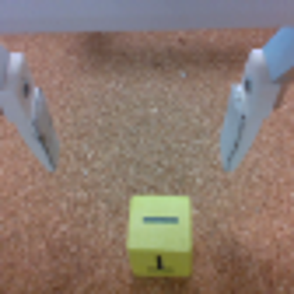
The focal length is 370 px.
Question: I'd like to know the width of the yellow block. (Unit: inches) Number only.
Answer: 1.3

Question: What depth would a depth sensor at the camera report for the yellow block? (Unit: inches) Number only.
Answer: 7.7

